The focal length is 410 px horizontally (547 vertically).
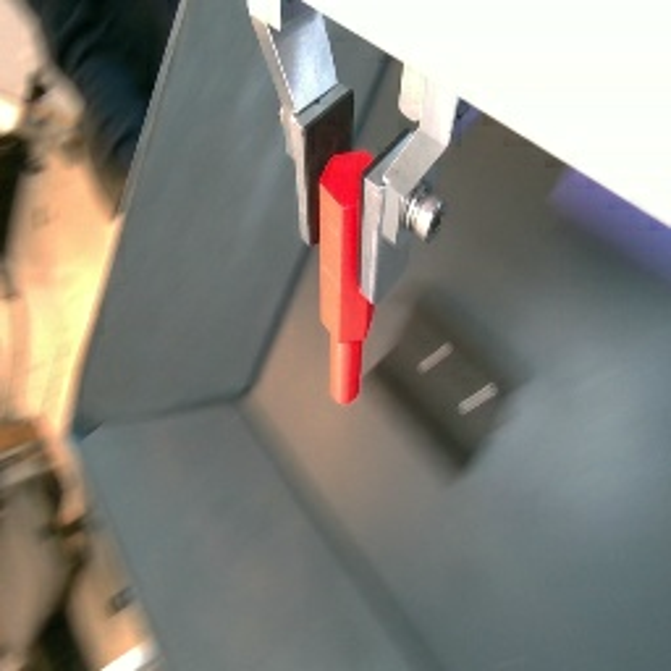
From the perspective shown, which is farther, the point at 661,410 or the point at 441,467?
the point at 441,467

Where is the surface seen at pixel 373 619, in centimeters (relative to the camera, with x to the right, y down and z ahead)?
(4.8, 22.7, 43.2)

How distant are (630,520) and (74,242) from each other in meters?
2.919

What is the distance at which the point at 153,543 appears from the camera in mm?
474

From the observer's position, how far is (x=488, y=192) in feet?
1.288

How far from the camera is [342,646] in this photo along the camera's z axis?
0.421 metres

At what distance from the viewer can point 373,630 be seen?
0.426 m

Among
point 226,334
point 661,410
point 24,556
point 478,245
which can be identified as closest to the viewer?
point 661,410

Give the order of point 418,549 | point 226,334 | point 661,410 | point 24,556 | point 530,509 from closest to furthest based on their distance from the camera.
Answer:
1. point 661,410
2. point 530,509
3. point 418,549
4. point 226,334
5. point 24,556

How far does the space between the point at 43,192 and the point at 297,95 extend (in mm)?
3317

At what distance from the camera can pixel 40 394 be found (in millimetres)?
2706

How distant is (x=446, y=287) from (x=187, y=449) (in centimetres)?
35.6

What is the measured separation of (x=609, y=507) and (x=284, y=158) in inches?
16.06

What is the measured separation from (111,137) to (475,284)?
560mm

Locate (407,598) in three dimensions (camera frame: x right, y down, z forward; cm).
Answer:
(8.4, 20.9, 42.9)

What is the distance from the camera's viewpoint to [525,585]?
36.7 centimetres

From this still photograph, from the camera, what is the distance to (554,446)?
357 mm

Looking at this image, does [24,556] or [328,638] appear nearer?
[328,638]

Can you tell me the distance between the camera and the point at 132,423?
55.0 cm

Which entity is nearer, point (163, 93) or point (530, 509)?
point (530, 509)

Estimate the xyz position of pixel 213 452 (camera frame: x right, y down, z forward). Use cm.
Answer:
(-14.8, 11.4, 52.8)

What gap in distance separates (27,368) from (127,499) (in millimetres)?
2959

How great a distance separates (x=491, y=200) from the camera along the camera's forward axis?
15.38 inches
